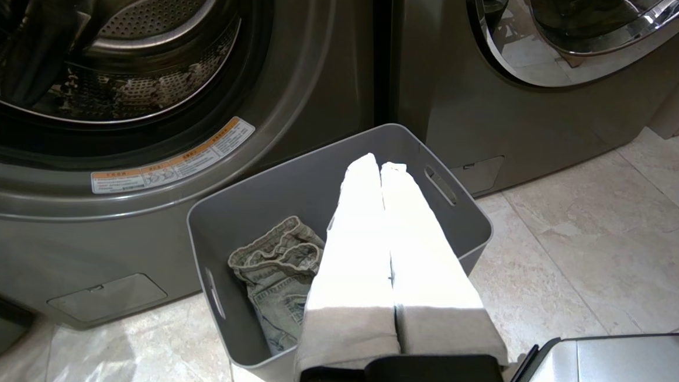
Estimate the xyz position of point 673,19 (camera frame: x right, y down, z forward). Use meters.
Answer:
(0.539, -0.277, 0.606)

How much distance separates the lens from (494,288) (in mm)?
754

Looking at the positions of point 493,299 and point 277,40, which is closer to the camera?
point 277,40

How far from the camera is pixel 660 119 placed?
0.95m

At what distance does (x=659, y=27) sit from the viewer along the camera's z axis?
0.61 meters

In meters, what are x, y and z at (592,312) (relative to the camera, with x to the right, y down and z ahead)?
(0.480, 0.231, 0.712)

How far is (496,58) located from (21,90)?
30.15 inches

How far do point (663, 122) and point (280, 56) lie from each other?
0.99 metres

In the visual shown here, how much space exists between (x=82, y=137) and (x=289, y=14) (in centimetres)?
34.5

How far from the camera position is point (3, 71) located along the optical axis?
0.63m

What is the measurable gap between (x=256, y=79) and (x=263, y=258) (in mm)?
319

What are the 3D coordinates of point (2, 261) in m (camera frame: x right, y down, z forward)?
(-0.482, 0.100, 0.546)

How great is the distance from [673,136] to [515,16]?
0.76m

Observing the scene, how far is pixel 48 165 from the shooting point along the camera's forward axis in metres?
0.49

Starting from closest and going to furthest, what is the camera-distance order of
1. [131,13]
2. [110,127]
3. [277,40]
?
[277,40], [110,127], [131,13]

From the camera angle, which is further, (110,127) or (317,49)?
(110,127)

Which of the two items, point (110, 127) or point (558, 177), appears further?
point (558, 177)

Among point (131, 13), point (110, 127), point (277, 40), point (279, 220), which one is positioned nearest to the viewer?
point (277, 40)

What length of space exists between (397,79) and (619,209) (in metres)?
0.63

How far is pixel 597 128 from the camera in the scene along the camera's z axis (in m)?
0.81

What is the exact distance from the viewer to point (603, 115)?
77.8 centimetres

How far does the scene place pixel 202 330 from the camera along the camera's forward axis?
2.442 feet

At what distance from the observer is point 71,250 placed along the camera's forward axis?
57.2 centimetres
